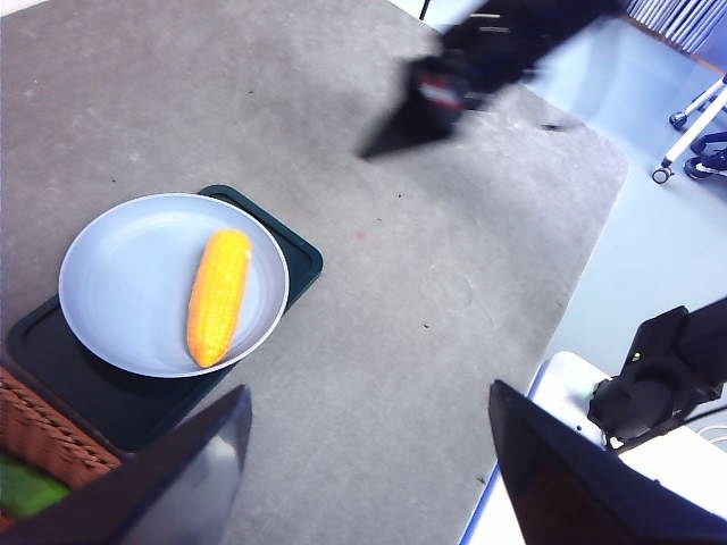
[INFO] the corn distance from lens: 481 millimetres
[INFO] distance between the corn at x=218, y=295 and the plate at x=119, y=277: 106 millimetres
[INFO] the corn long side: 139 millimetres
